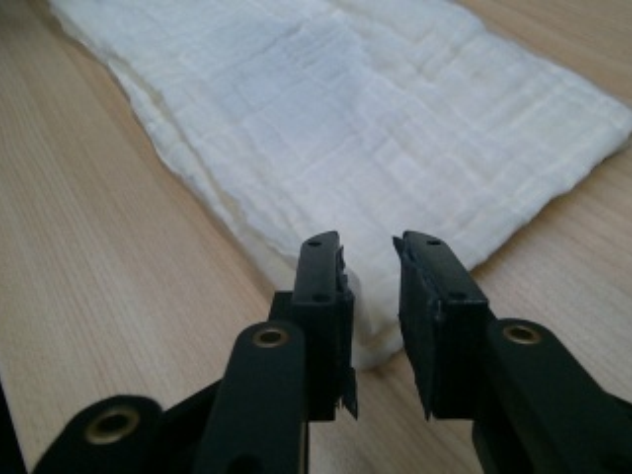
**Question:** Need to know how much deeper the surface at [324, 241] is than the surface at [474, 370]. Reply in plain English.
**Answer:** 25 mm behind.

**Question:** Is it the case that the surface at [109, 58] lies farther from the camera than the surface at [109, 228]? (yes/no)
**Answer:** Yes.

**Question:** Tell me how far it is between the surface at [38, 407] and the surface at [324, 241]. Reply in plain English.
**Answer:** They're about 118 mm apart.

